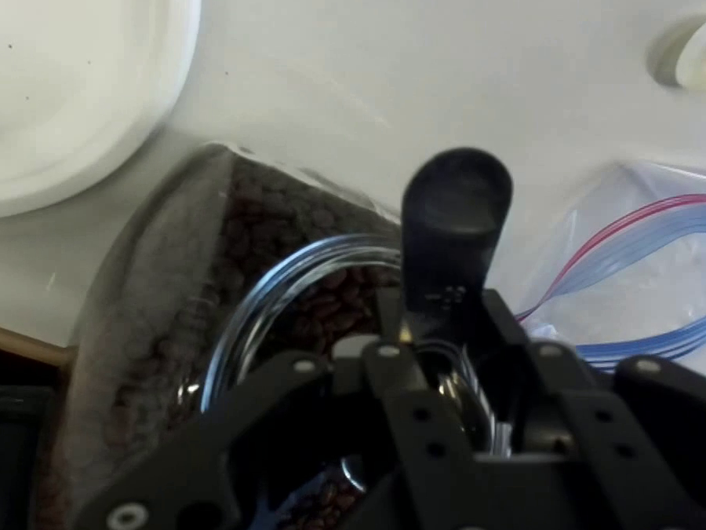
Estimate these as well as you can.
What distance is point x=526, y=45 from the camera at (m)?
Answer:
About 0.280 metres.
Who's closer to the camera, point x=370, y=98 or point x=518, y=345?
Answer:
Point x=518, y=345.
Could you check if point x=573, y=49 is closer to the camera than 0.2 metres?
Answer:
No.
Camera-to-point x=56, y=219 range (m)?
Answer:
About 0.288 metres.
